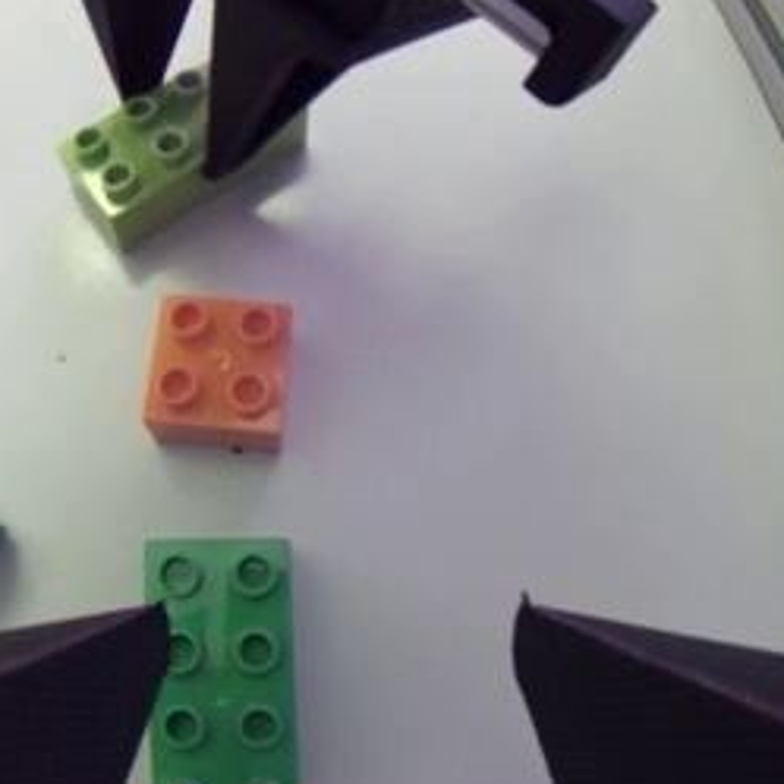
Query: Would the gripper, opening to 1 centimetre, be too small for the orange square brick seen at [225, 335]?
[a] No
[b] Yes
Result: b
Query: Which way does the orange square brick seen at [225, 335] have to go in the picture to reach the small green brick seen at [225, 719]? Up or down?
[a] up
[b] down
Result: b
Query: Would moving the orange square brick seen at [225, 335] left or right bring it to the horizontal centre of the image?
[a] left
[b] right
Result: b
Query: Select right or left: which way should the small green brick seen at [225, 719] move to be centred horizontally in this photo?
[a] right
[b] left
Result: a
